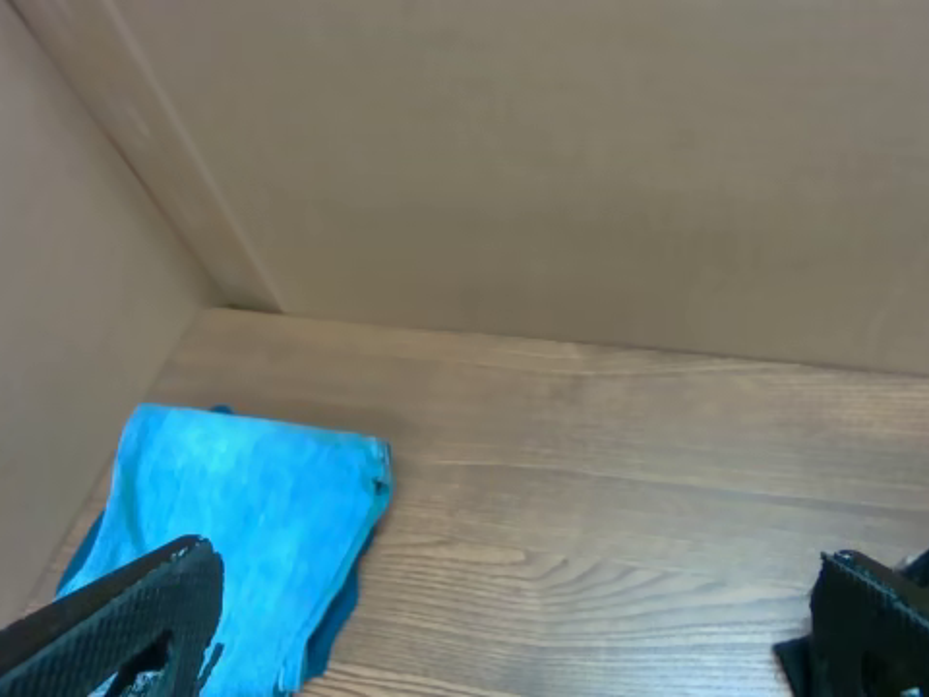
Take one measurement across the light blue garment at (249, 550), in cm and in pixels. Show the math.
Actual size: about 21.6 cm
Endpoints: (111, 495), (339, 586)
Apparent size = sqrt((339 - 111)^2 + (586 - 495)^2) = 245 px
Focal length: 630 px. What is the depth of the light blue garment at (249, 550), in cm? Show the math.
Distance = focal length * actual size / apparent size = 630 * 21.6 / 245 = 55.5 cm
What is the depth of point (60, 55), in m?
0.538
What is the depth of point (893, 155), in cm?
49.0
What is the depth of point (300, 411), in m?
0.718
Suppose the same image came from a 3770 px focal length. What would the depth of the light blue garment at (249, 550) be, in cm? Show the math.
Distance = focal length * actual size / apparent size = 3770 * 21.6 / 245 = 332.4 cm
